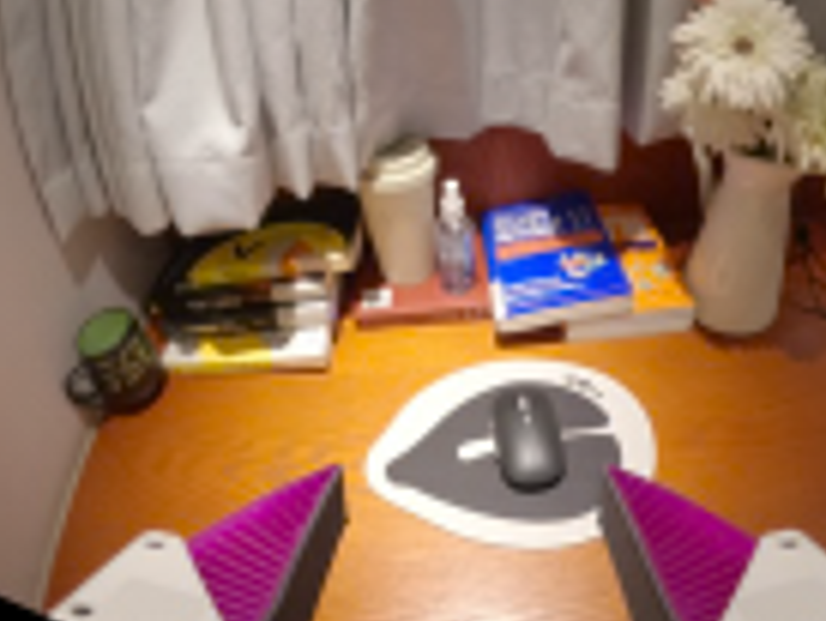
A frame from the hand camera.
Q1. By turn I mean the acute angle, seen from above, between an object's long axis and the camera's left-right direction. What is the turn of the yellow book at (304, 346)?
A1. ~3 deg

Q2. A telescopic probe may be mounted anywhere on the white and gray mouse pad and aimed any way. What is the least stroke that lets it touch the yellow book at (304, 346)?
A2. ~106 millimeters

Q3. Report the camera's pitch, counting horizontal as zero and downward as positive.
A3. ~42 deg

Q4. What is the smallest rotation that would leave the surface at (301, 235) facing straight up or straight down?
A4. ~3 deg

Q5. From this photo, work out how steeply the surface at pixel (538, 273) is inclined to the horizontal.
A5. ~8 deg

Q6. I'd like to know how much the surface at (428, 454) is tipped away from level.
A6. ~1 deg

